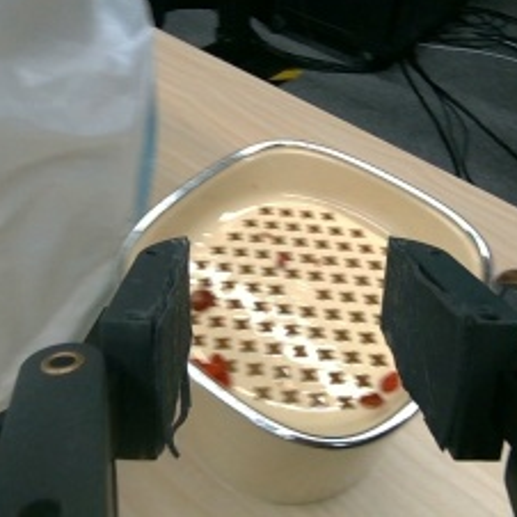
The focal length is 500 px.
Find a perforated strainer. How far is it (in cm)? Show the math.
Pixel: (289, 213)
Edges: (201, 459), (359, 162)
Size in the image = sqrt((359 - 201)^2 + (459 - 162)^2) = 336 px
Physical size: about 18.3 cm
Depth = focal length * physical size / size in the image = 500 * 18.3 / 336 = 27.2 cm
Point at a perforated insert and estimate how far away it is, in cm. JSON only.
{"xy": [289, 259], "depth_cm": 25.0}
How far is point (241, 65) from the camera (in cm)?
168.8
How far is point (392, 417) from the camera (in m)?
0.176
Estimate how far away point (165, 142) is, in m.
0.474
